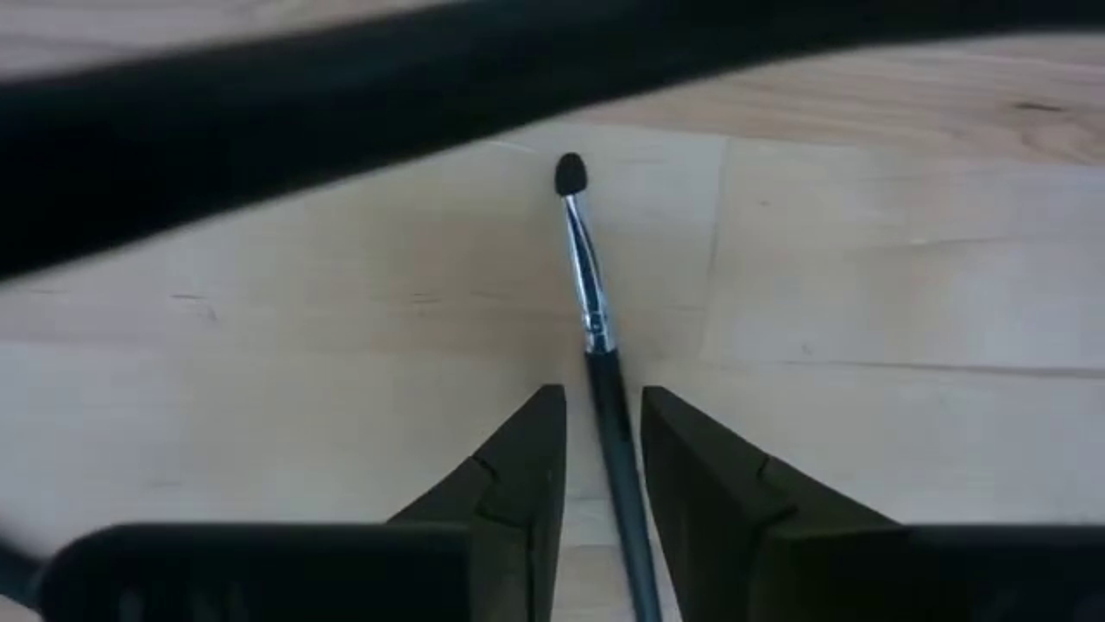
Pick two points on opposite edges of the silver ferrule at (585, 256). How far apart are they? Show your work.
Actual size ~ 3.1 cm
Edge pixels: (575, 194), (602, 352)
Size in the image = sqrt((602 - 575)**2 + (352 - 194)**2) = 160 px
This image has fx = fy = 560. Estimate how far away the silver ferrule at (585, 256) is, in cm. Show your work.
Distance = focal length * actual size / size in the image = 560 * 3.1 / 160 = 10.8 cm
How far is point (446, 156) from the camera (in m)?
0.099
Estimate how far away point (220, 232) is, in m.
0.098
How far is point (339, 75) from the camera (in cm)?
9.4
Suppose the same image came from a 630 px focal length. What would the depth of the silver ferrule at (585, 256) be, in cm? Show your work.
Distance = focal length * actual size / size in the image = 630 * 3.1 / 160 = 12.2 cm
